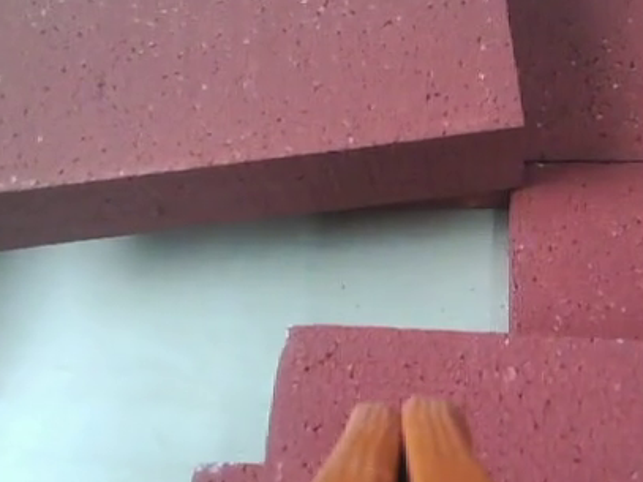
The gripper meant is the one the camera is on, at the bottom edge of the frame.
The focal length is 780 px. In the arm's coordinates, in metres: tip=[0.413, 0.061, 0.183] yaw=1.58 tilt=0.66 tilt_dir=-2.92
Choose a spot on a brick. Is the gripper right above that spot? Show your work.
Brick: pixel (142, 70)
Going straight down, the gripper lands at: (458, 469)
Error right in the image ≈ -0.111 m
Error up in the image ≈ 0.136 m
Image right, in the arm's axes = (cos(yaw), sin(yaw)) = (cos(1.58), sin(1.58)) = (-0.009, 1.000)
Image up, in the arm's axes = (-sin(yaw), cos(yaw)) = (-1.000, -0.009)
Move = error right * image right + error up * image up = -0.111 * (-0.009, 1.000) + 0.136 * (-1.000, -0.009) = (-0.135, -0.112) m
Goal = tip + move = (0.413, 0.061) + (-0.135, -0.112) = (0.278, -0.051) m
Distance to move = sqrt((-0.135)^2 + (-0.112)^2) = 0.175 m
Lined up (within 0.02 m)? 0.175 >= 0.02, so no
